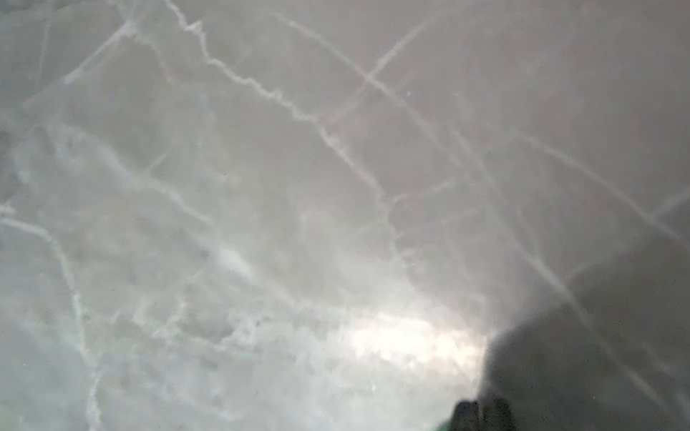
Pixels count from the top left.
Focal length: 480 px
Measured from the camera, the farther of the spot at pixel x=640, y=88 and the spot at pixel x=347, y=348 is the spot at pixel x=347, y=348.
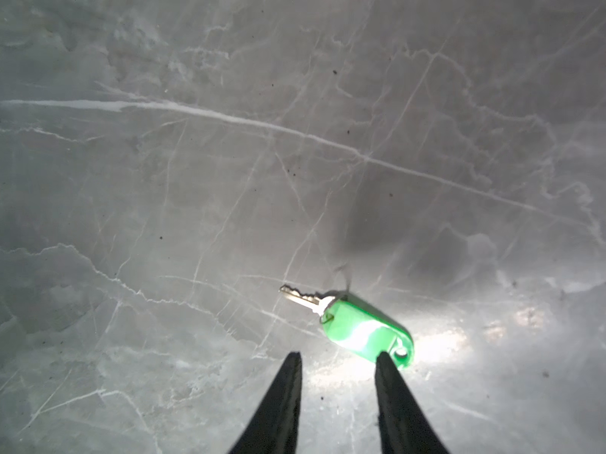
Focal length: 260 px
Measured from the camera, the farther of the single green-headed key at pixel x=365, y=330 and the marble table at pixel x=191, y=197 is the marble table.
